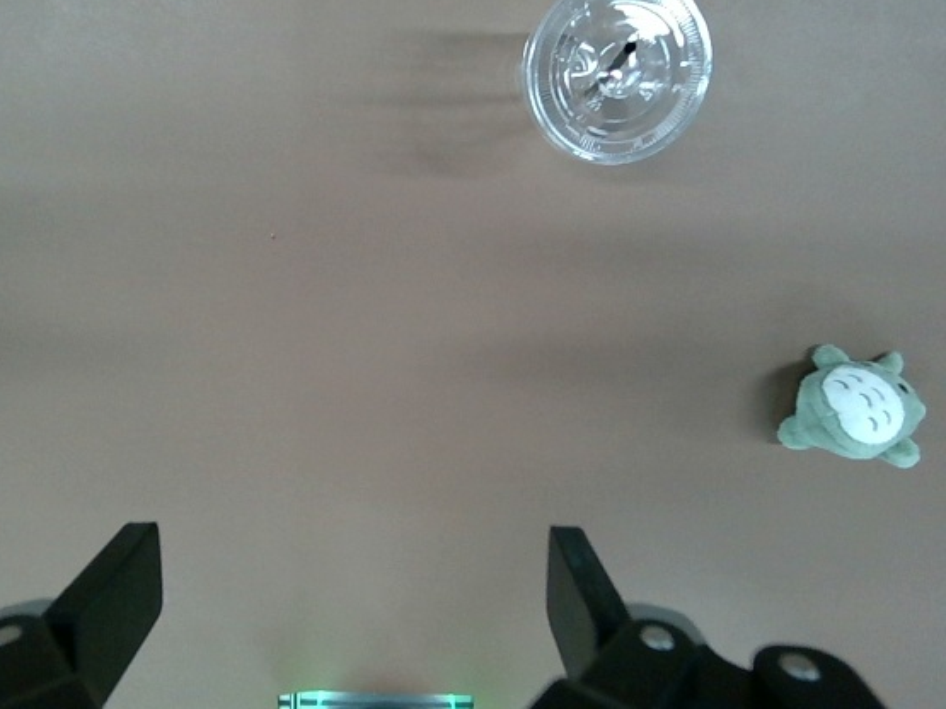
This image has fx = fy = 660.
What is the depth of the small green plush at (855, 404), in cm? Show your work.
Physical size: about 7.5 cm
Opposite edges: (847, 456), (863, 362)
Size in pixels = sqrt((863 - 847)^2 + (456 - 362)^2) = 95 px
Depth = focal length * physical size / size in pixels = 660 * 7.5 / 95 = 52.1 cm
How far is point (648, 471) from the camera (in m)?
0.588
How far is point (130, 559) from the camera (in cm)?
13.3
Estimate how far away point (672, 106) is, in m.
0.349
